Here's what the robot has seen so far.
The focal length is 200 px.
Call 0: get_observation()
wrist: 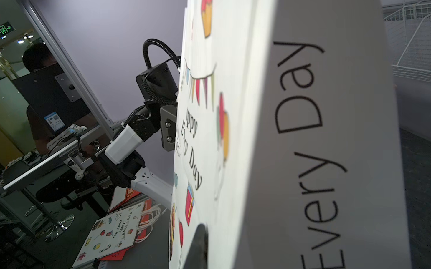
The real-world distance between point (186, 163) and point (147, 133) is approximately 30 centimeters.
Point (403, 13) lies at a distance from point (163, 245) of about 101 centimeters.
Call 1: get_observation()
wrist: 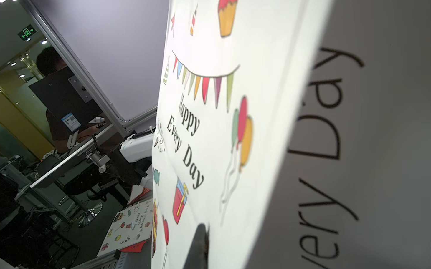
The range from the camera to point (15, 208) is 200 centimeters.
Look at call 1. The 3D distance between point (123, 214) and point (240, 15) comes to 112 centimeters.
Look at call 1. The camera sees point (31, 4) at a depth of 59 centimeters.
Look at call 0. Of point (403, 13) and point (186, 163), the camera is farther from point (403, 13).
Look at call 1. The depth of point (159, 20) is 66 centimeters.
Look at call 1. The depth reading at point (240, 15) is 7 centimeters.
